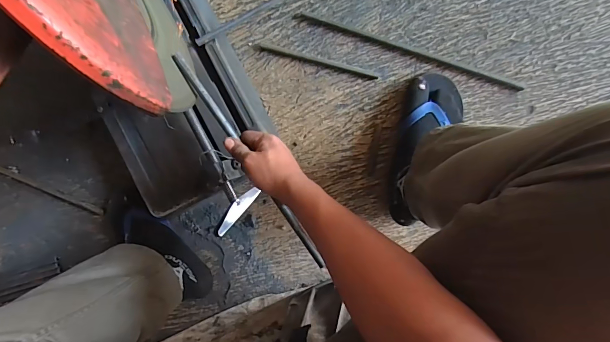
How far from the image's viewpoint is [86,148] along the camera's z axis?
675mm

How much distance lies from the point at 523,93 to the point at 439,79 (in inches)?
5.66

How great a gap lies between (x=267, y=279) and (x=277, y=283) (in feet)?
0.071

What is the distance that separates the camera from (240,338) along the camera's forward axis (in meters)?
0.676

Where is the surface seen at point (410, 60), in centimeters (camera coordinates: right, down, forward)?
(18.6, -19.6, 61.1)

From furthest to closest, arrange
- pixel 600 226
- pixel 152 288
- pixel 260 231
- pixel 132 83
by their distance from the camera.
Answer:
pixel 260 231
pixel 152 288
pixel 132 83
pixel 600 226

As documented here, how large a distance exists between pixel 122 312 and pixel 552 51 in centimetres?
75.9

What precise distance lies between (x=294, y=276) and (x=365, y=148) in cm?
27.4

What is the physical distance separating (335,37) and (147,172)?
0.414 metres

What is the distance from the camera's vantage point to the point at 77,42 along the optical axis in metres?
0.243

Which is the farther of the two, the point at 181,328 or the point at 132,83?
the point at 181,328

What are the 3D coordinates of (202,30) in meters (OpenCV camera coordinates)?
(-0.173, -0.238, 0.580)

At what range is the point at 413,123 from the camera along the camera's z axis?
565 millimetres

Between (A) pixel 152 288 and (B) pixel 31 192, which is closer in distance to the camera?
(A) pixel 152 288

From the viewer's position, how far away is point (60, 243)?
712mm

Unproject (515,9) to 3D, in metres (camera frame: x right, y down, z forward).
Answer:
(0.356, -0.274, 0.584)

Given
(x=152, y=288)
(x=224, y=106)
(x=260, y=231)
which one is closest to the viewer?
(x=152, y=288)

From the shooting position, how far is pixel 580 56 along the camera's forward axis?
57.6cm

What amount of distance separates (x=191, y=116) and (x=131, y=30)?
25.1cm

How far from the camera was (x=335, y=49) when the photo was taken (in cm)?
62.4

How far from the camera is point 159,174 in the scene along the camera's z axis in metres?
0.612

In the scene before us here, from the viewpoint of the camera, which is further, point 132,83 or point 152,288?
point 152,288

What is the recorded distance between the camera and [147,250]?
0.553 metres
